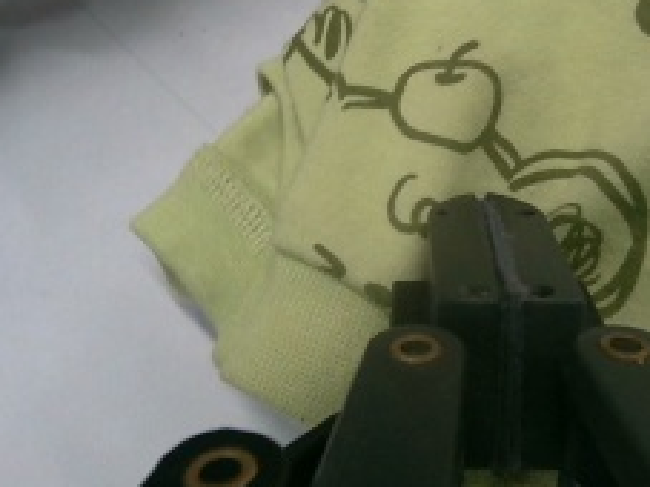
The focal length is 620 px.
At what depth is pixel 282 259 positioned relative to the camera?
0.132m

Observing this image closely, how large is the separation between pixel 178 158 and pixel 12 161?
62 millimetres

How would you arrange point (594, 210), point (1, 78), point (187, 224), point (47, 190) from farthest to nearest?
point (1, 78), point (47, 190), point (187, 224), point (594, 210)

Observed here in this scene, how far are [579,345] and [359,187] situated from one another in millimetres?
64

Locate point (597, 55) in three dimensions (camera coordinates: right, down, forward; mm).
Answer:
(53, -37, 114)

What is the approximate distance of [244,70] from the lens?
0.194 m

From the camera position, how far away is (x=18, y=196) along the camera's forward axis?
0.207 meters

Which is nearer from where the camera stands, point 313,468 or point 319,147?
point 313,468

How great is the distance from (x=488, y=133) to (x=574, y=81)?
0.020m

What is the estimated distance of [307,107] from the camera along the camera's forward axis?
0.159 m

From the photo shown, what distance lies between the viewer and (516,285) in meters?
0.078

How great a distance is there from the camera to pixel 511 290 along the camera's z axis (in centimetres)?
7.7

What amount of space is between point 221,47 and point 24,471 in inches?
5.07

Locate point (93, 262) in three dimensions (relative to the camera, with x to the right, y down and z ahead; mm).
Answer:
(-63, 5, 184)

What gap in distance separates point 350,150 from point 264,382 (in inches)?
1.93

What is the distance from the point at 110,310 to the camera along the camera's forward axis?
0.174 meters

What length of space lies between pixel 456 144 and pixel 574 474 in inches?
2.64

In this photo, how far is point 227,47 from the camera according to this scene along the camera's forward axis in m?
0.202

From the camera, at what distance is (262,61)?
7.60 inches

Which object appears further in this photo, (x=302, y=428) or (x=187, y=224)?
(x=187, y=224)

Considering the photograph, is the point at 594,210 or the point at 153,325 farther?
the point at 153,325

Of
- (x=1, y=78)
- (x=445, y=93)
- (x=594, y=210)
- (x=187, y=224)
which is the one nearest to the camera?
(x=594, y=210)

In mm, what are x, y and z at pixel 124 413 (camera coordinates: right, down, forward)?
(-47, 40, 160)
